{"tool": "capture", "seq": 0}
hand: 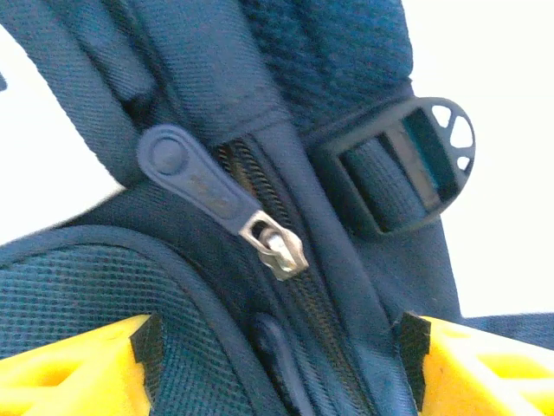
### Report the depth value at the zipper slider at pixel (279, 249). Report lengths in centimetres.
About 8.6cm

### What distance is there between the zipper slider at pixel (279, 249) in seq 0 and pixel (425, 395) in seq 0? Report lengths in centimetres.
About 4.9cm

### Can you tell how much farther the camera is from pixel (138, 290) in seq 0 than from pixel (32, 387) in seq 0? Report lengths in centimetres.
About 2.7cm

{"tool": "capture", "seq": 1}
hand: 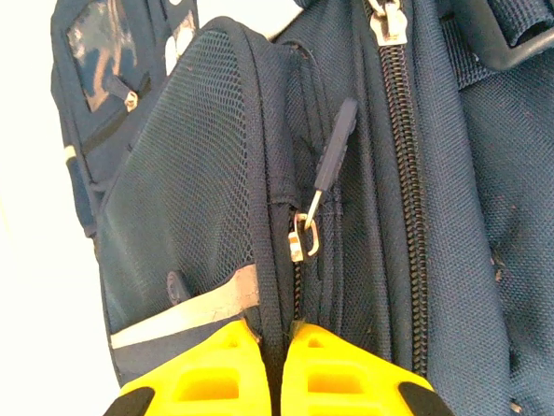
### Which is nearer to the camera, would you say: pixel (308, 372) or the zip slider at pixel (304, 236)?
Pixel (308, 372)

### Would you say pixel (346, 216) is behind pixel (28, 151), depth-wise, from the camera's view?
No

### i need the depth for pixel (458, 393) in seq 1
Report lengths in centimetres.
About 10.1cm

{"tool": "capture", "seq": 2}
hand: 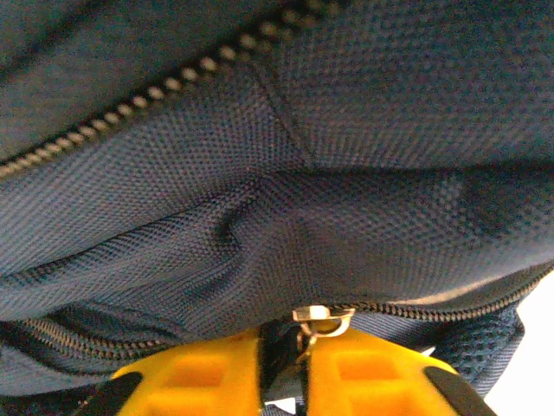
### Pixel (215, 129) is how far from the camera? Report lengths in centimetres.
About 5.6cm

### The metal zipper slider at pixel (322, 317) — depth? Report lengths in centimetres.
About 7.3cm

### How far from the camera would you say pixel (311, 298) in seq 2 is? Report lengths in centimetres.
About 7.3cm

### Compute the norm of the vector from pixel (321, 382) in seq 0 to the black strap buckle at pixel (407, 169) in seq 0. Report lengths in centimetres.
About 6.4cm

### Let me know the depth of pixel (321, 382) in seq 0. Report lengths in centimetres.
About 9.3cm

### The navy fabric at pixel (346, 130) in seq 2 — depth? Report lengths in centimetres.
About 5.5cm

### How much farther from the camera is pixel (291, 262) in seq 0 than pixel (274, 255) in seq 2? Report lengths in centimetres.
2.3cm

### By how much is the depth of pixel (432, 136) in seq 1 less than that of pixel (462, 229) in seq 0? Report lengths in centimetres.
2.8cm

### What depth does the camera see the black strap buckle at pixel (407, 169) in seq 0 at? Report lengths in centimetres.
About 9.7cm

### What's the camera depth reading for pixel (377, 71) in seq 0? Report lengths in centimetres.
About 10.0cm

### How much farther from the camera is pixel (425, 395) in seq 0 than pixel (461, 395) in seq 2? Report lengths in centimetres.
2.5cm

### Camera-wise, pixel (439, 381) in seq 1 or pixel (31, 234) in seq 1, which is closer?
Pixel (439, 381) in seq 1

